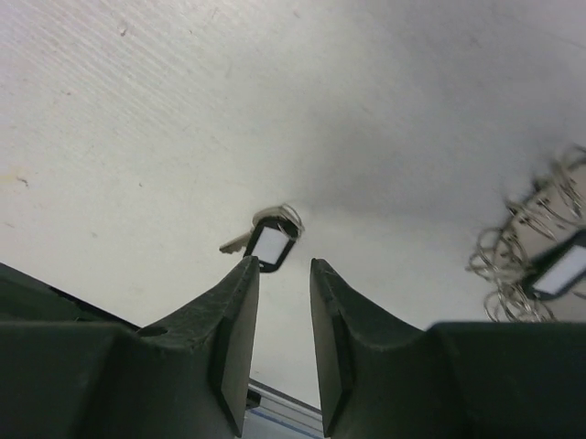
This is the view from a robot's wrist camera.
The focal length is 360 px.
<question>Depth check: which is nearer the camera, the spot at (x=293, y=349) or the spot at (x=226, y=300)?</question>
<answer>the spot at (x=226, y=300)</answer>
<question>How far is the spot at (x=120, y=186) from where the picture was taken? I need it in cm.</question>
<answer>around 18.3 cm</answer>
<question>how far apart the spot at (x=226, y=300) and the spot at (x=293, y=349)
I need it in cm.</question>
<answer>around 21.3 cm</answer>
<question>Guess how far the spot at (x=180, y=150) is from the lens. I need it in cm.</question>
<answer>around 16.1 cm</answer>
<question>Tell me how far it is between the spot at (x=221, y=104) and the spot at (x=47, y=277). I need it in cm.</question>
<answer>around 21.4 cm</answer>
<question>What's the distance to the spot at (x=47, y=277) from the camera position? I need it in cm.</question>
<answer>around 26.3 cm</answer>
<question>At what distance from the camera does the spot at (x=221, y=104) appear? I need it in cm.</question>
<answer>around 14.1 cm</answer>
